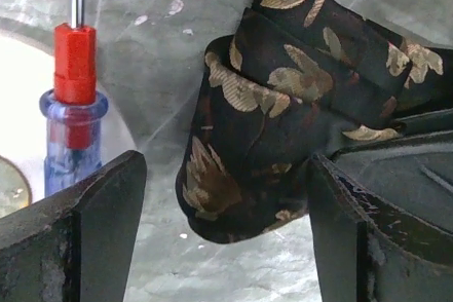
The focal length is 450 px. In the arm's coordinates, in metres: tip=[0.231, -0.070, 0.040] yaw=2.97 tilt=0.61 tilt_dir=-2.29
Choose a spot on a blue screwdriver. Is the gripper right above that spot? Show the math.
Blue screwdriver: pixel (72, 103)
Where the gripper would land: (224, 160)
Offset right in the image ≈ -0.046 m
Offset up in the image ≈ 0.024 m
Image right, in the arm's axes = (cos(yaw), sin(yaw)) = (cos(2.97), sin(2.97)) = (-0.985, 0.171)
Image up, in the arm's axes = (-sin(yaw), cos(yaw)) = (-0.171, -0.985)
Move = offset right · image right + offset up · image up = -0.046 · (-0.985, 0.171) + 0.024 · (-0.171, -0.985) = (0.041, -0.032) m
Target = tip + move = (0.231, -0.070) + (0.041, -0.032) = (0.272, -0.102) m
Distance to move = √(0.041² + (-0.032)²) = 0.052 m
Lined up (within 0.02 m)? 0.052 ≥ 0.02, so no
